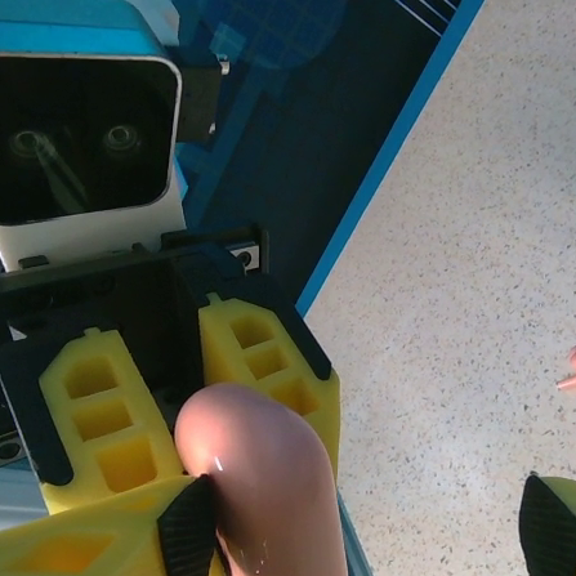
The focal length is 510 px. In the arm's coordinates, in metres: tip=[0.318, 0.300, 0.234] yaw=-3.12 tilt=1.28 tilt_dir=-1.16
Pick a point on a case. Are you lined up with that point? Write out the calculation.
Case: pixel (262, 503)
Spot straight below the gripper: (367, 501)
Error right in the picture ≈ -0.004 m
Error up in the picture ≈ -0.003 m
Picture right, in the arm's axes = (cos(yaw), sin(yaw)) = (cos(-3.12), sin(-3.12)) = (-1.000, -0.022)
Picture up, in the arm's axes = (-sin(yaw), cos(yaw)) = (0.022, -1.000)
Move = error right × picture right + error up × picture up = -0.004 × (-1.000, -0.022) + (-0.003) × (0.022, -1.000) = (0.004, 0.003) m
Target = tip + move = (0.318, 0.300) + (0.004, 0.003) = (0.322, 0.303) m
Length of the move = √(0.004² + 0.003²) = 0.005 m
Lined up (within 0.02 m)? 0.005 < 0.02, so yes
